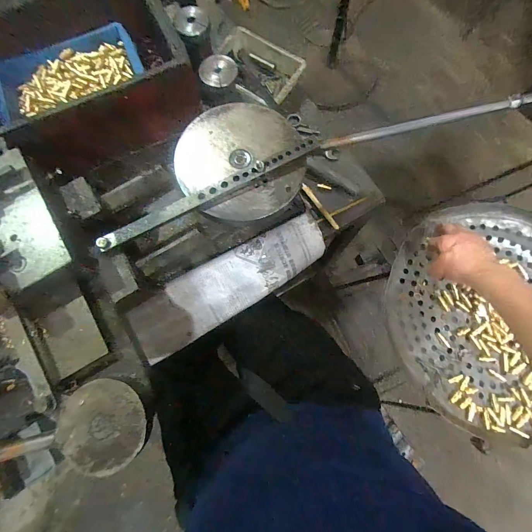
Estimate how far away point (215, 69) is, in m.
0.53
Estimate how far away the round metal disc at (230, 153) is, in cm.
44.4
